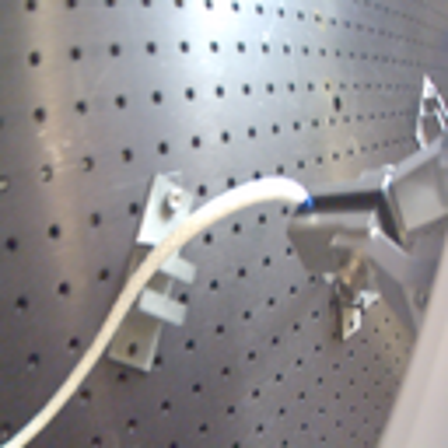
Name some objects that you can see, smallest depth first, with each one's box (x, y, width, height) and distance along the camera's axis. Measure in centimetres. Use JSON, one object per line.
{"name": "metal bracket", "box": [108, 175, 88, 196], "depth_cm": 22.0}
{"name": "metal bracket", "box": [336, 290, 42, 50], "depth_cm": 33.7}
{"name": "metal bracket", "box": [416, 74, 32, 76], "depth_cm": 45.6}

